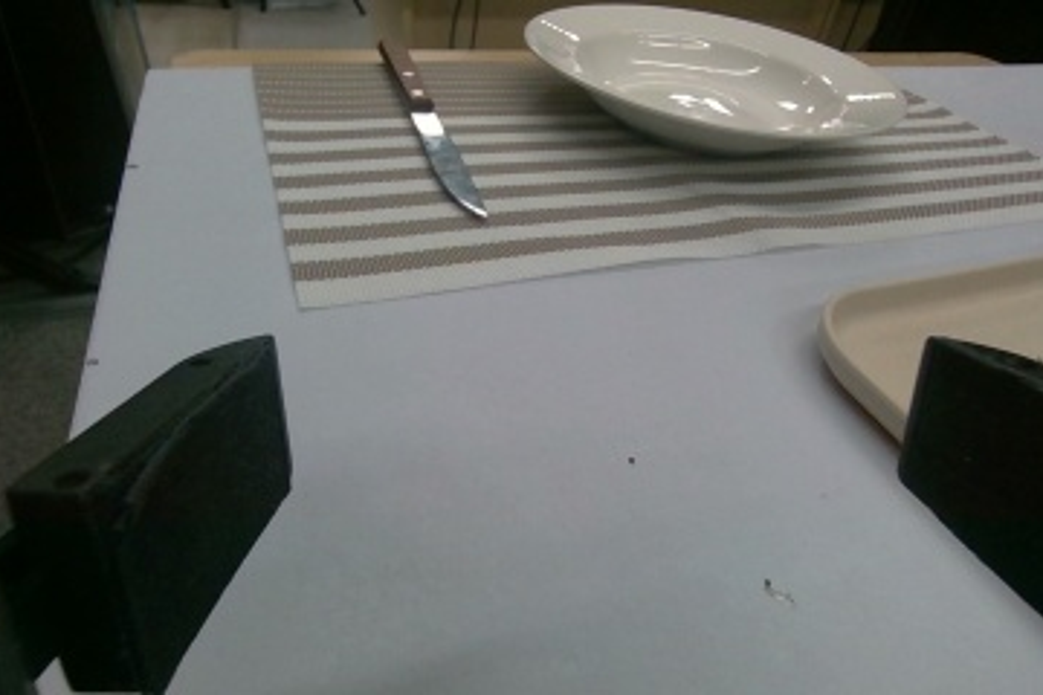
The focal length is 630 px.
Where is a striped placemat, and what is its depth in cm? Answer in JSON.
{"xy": [601, 198], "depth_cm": 28.3}
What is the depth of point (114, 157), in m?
1.228
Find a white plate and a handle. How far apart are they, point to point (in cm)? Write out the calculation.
White plate: at (714, 79), depth ~ 40.1 cm
Handle: at (398, 56), depth ~ 37.1 cm
Gap across the image ~ 19.6 cm
Depth gap = 40.1 - 37.1 = 3.0 cm
Total distance = sqrt(gap across the image**2 + depth gap**2) = sqrt(19.6**2 + 3.0**2) = 19.8 cm
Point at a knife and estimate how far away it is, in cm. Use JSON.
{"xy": [438, 146], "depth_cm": 29.8}
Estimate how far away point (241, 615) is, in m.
0.130
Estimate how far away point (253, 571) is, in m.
0.137
